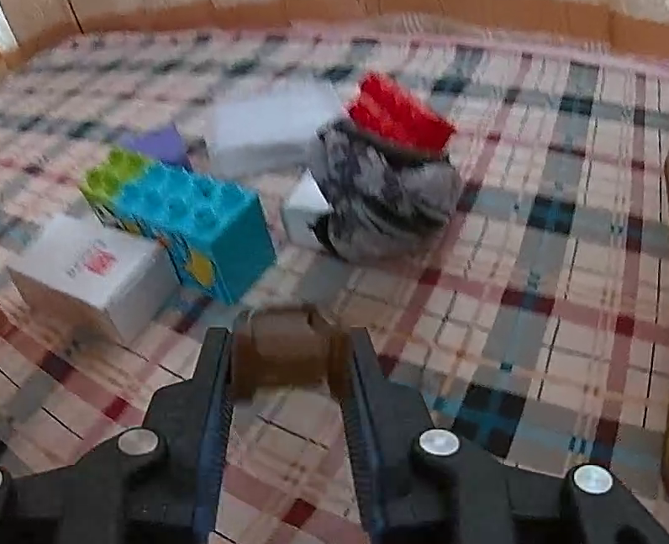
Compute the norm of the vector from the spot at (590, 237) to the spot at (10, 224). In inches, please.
Roughly 12.9 in in a straight line.
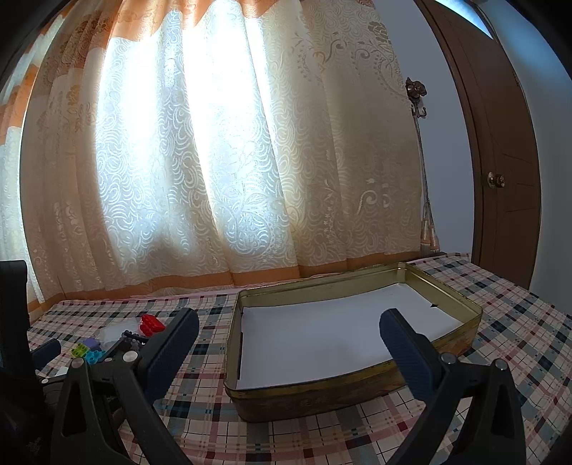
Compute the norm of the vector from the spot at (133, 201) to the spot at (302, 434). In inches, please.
Roughly 20.1 in in a straight line.
